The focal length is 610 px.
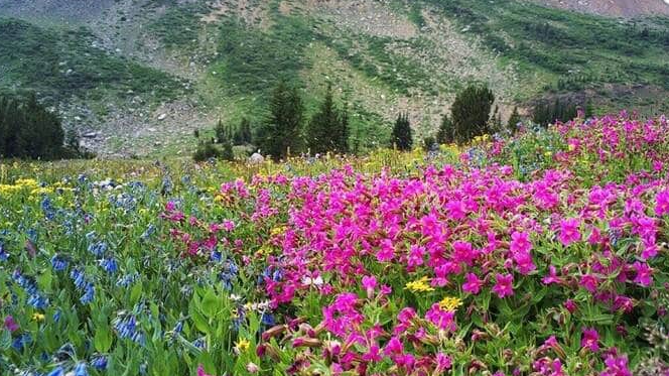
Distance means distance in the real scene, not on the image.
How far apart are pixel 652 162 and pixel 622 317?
4.46 m

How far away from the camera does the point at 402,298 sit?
4.18 m

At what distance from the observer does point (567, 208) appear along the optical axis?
4395 millimetres

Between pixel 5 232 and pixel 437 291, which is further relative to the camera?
pixel 5 232

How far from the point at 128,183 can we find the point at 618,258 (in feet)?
22.0

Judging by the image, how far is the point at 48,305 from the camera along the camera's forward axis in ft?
12.9

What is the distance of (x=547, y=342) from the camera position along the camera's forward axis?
9.24 ft

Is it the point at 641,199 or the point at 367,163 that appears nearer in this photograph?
the point at 641,199

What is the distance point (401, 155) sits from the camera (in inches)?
524

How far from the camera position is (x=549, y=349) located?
3108 millimetres

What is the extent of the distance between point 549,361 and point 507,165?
258 inches

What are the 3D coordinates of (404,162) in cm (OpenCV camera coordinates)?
(133, -46, 1131)

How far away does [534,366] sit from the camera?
8.94 feet

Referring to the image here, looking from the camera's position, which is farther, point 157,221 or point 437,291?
point 157,221

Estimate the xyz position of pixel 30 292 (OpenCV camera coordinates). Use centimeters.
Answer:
(-191, 67, 412)

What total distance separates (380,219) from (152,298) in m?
1.87

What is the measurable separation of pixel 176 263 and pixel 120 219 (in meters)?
2.03

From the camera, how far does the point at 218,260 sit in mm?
4843

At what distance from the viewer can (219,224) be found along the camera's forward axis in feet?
20.3

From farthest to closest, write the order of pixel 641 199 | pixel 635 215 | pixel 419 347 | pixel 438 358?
1. pixel 641 199
2. pixel 635 215
3. pixel 419 347
4. pixel 438 358

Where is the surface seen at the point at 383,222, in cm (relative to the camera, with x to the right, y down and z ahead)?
(40, 28, 490)

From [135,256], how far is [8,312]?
6.48ft

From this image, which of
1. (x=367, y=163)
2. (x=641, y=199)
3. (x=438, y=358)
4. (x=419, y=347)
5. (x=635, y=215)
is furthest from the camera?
(x=367, y=163)
